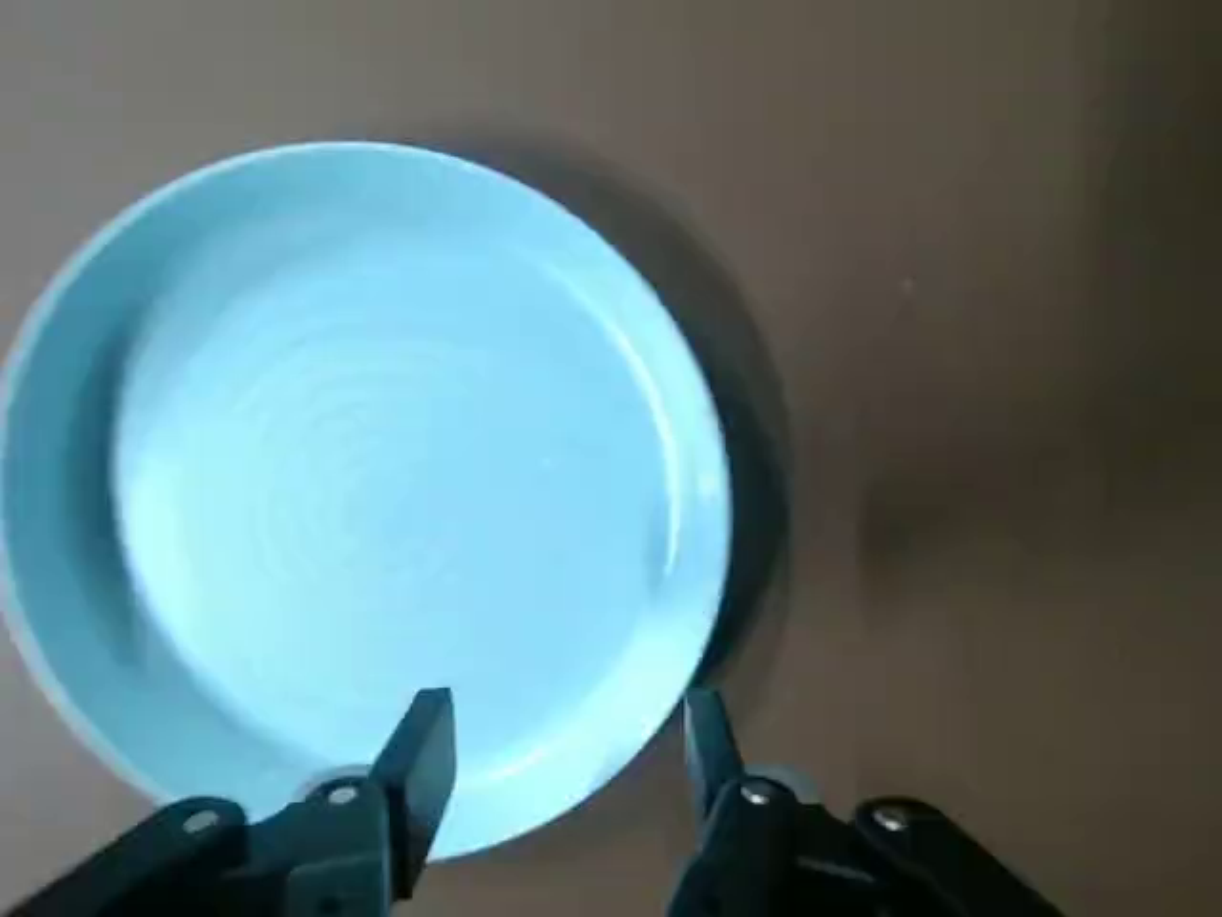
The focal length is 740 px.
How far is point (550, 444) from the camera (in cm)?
20.2
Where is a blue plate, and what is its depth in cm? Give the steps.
Pixel: (363, 438)
Edge pixels: (297, 789), (438, 153)
Span in the image = √((438 − 297)² + (789 − 153)²) = 651 px
Physical span ≈ 17.5 cm
Depth = focal length × physical span / span in the image = 740 × 17.5 / 651 = 19.9 cm
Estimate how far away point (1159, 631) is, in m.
0.216
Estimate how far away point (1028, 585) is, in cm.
21.3
